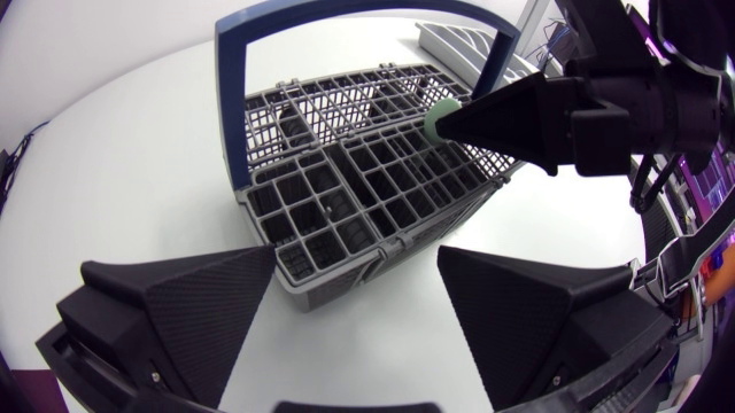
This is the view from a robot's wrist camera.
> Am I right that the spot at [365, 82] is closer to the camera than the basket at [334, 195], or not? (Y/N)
N
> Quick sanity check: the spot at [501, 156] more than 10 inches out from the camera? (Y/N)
N
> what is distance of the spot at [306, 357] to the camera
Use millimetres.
around 186 millimetres
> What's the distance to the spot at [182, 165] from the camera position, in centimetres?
around 27.1 centimetres
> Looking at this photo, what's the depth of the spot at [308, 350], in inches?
around 7.5 inches
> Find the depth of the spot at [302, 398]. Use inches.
around 6.4 inches
